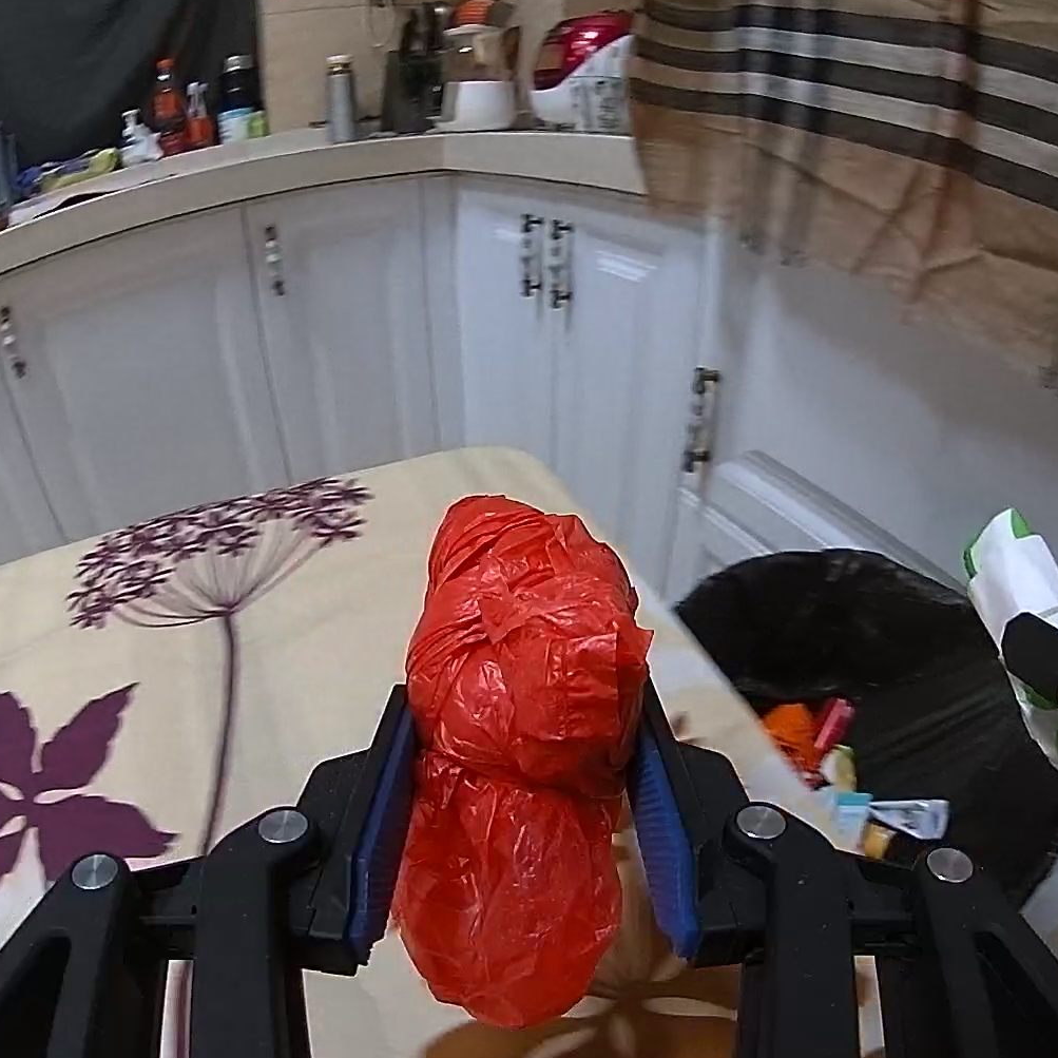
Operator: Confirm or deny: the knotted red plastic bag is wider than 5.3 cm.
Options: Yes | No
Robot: No
